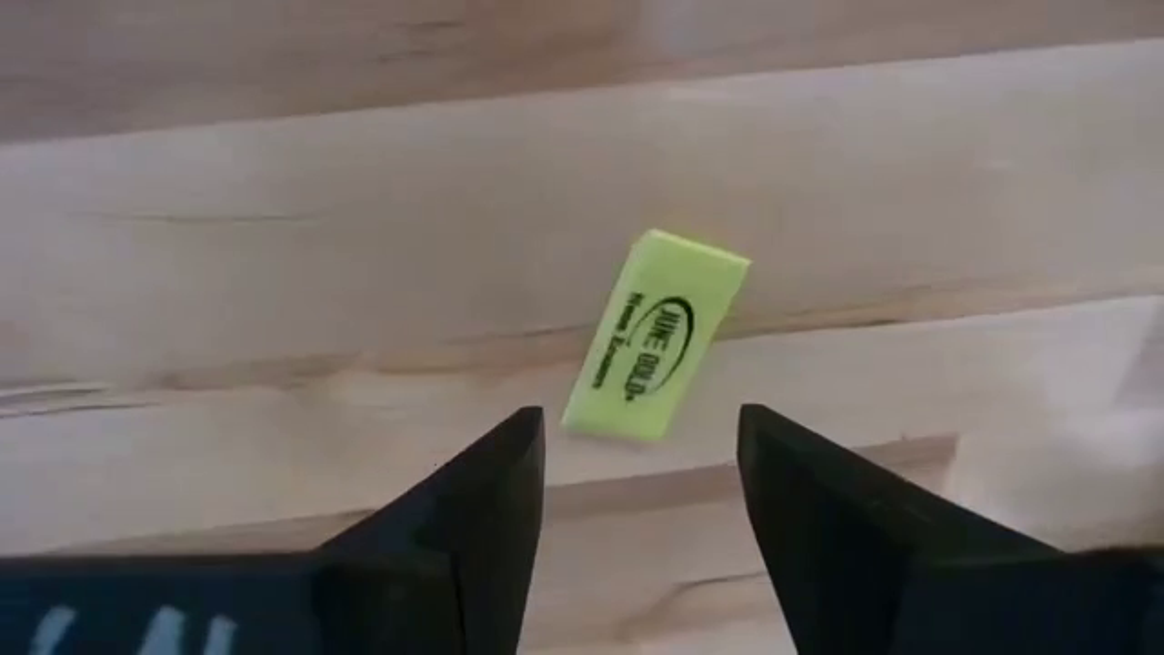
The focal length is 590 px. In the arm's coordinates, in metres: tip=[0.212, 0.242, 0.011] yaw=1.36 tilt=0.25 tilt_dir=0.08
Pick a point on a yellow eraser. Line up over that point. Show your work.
Yellow eraser: at (681, 279)
Going straight down, the gripper lands at: (638, 368)
Error right in the image ≈ 0.008 m
Error up in the image ≈ 0.021 m
Image right, in the arm's axes = (cos(yaw), sin(yaw)) = (cos(1.36), sin(1.36)) = (0.209, 0.978)
Image up, in the arm's axes = (-sin(yaw), cos(yaw)) = (-0.978, 0.209)
Move = error right × image right + error up × image up = 0.008 × (0.209, 0.978) + 0.021 × (-0.978, 0.209) = (-0.019, 0.012) m
New position = tip + move = (0.212, 0.242) + (-0.019, 0.012) = (0.193, 0.254) m
Length of the move = √((-0.019)² + 0.012²) = 0.022 m
Lined up before moving (within 0.02 m)? 0.022 ≥ 0.02, so no
